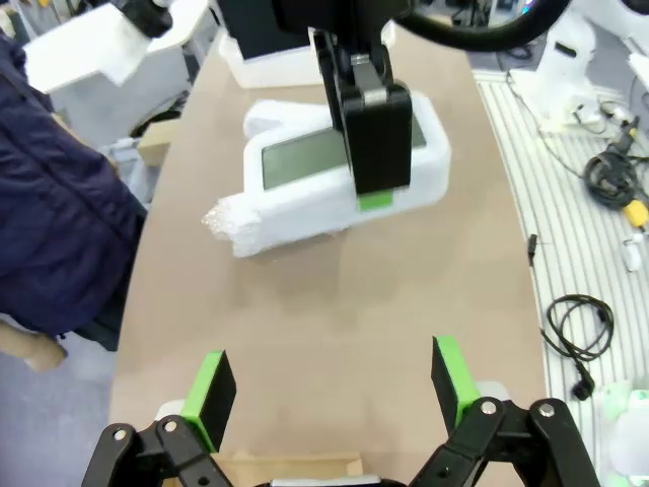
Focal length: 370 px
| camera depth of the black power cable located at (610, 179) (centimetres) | 64.8 |
